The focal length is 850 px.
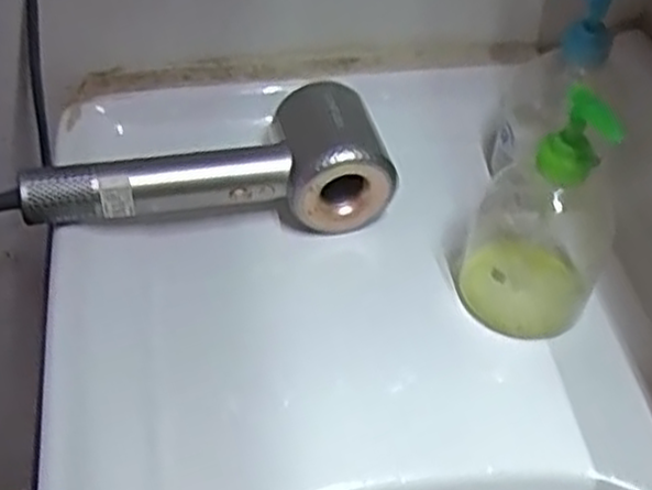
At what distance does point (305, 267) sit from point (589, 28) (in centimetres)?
25.4

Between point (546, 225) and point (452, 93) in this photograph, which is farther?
point (452, 93)

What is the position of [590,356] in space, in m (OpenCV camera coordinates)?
(0.176, 0.074, 0.575)

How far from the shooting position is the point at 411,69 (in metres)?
0.706

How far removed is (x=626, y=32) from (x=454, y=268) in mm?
248

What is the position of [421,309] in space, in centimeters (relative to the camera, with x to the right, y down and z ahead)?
(7.0, 4.8, 62.9)

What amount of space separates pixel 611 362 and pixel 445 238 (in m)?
0.140

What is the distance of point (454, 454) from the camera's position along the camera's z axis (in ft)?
2.015

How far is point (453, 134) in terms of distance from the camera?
2.192 ft

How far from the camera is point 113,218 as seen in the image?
0.583 metres

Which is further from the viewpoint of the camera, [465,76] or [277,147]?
[465,76]

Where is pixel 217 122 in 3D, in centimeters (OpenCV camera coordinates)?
(-8.7, -9.8, 68.2)

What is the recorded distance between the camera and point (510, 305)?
563 millimetres

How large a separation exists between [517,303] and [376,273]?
113mm

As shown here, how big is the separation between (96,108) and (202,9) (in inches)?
5.29

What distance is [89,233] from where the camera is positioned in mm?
590

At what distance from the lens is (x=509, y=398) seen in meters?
0.597

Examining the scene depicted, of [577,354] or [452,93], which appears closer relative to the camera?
[577,354]

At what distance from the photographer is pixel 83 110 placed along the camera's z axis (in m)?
0.653

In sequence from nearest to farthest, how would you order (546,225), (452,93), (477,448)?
(546,225), (477,448), (452,93)

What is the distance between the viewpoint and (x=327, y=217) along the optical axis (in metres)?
0.615

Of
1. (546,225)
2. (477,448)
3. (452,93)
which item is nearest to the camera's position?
(546,225)

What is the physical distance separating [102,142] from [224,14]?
168mm
